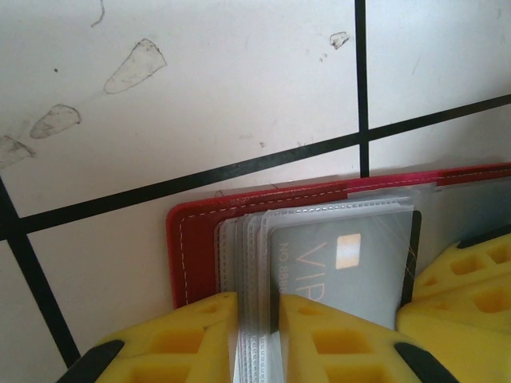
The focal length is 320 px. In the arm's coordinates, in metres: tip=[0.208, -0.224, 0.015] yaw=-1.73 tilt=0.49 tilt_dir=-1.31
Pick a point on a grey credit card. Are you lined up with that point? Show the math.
Grey credit card: pixel (343, 264)
Going straight down, the gripper lands at: (258, 308)
Offset right in the image ≈ 0.028 m
Offset up in the image ≈ 0.010 m
Image right, in the arm's axes = (cos(yaw), sin(yaw)) = (cos(-1.73), sin(-1.73)) = (-0.159, -0.987)
Image up, in the arm's axes = (-sin(yaw), cos(yaw)) = (0.987, -0.159)
Move = offset right × image right + offset up × image up = 0.028 × (-0.159, -0.987) + 0.010 × (0.987, -0.159) = (0.005, -0.029) m
New position = tip + move = (0.208, -0.224) + (0.005, -0.029) = (0.213, -0.253) m
Length of the move = √(0.005² + (-0.029)²) = 0.029 m
Lined up (within 0.02 m)? 0.029 ≥ 0.02, so no
